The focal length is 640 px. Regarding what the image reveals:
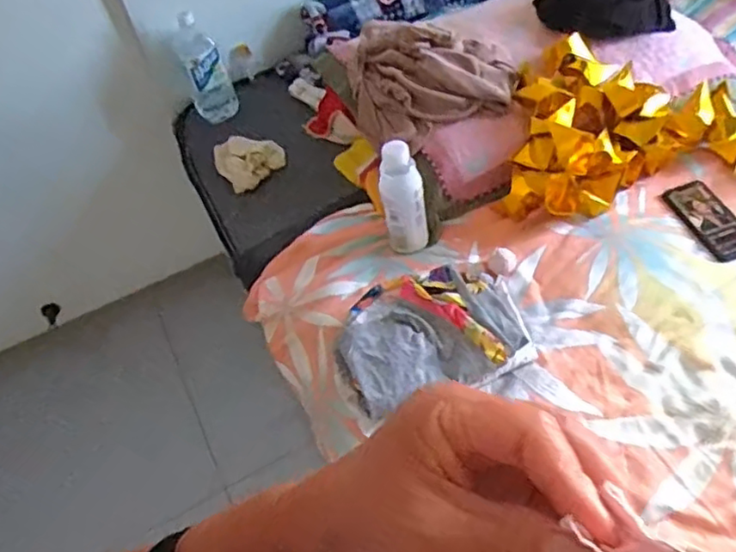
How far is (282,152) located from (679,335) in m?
0.74

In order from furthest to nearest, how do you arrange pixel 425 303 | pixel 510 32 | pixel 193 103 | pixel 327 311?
pixel 193 103 → pixel 510 32 → pixel 327 311 → pixel 425 303

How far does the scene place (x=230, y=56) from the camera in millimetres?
1313

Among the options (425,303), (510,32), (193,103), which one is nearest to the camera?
(425,303)

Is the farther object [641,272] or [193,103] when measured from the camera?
[193,103]

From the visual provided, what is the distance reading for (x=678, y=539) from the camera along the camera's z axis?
737mm

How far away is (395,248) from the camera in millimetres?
995

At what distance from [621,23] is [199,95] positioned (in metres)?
0.76

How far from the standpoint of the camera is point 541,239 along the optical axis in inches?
39.40

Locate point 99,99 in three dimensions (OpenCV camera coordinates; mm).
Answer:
(-478, -314, 1149)

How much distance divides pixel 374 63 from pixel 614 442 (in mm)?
678

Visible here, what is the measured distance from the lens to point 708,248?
0.96m

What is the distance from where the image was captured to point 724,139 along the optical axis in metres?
1.02

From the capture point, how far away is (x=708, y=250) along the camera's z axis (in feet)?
3.13

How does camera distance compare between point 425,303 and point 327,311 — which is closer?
point 425,303

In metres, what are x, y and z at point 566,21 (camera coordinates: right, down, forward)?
(0.344, -0.441, 1.107)

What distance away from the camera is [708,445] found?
0.78 meters

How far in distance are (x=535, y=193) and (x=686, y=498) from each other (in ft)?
1.53

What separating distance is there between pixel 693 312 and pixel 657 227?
0.16 metres

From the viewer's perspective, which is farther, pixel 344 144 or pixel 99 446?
pixel 344 144

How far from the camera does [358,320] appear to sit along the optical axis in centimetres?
86.8

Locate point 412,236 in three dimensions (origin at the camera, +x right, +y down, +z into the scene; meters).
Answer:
(0.068, -0.061, 0.981)

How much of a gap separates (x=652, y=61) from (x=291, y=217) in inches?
26.90
